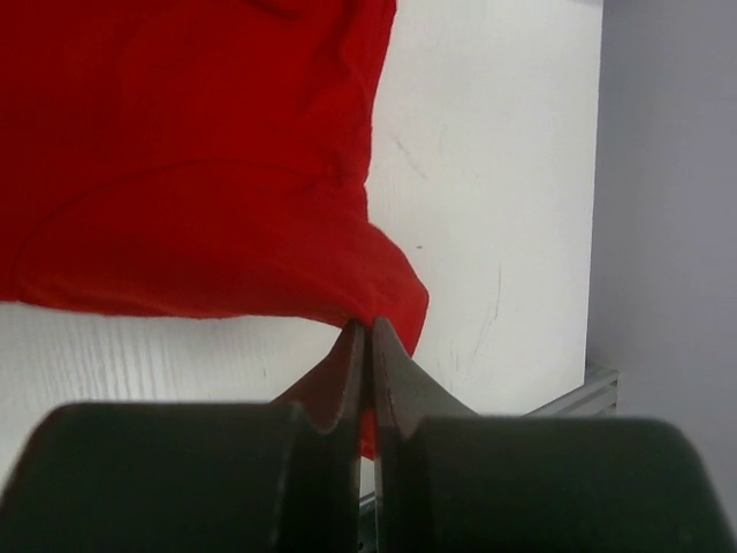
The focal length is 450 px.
- So how far is the point at (8, 380) from the point at (356, 217), in centimetres? Digits only.
= 19.1
- Tell me the distance from the camera to the point at (288, 53). I need it in centimetres. Digits only.
= 24.8
- Assess if the point at (663, 186) is at a larger distance from the camera than the point at (212, 324). Reply YES or NO.
= YES
- Compute the norm of the vector from the point at (288, 53) to the point at (40, 152). I need it in centimetres. Digits only.
= 13.3
- How much more distant from the viewpoint is the point at (356, 217) than the point at (489, 493), in centimetres? Digits only.
= 24.0
